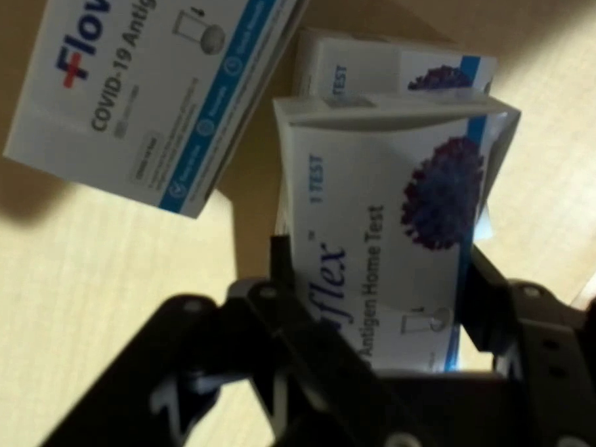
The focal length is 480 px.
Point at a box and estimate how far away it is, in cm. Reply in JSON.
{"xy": [160, 47], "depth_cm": 14.3}
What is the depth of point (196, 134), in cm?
15.8
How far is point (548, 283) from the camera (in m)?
0.269
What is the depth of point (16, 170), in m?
0.183
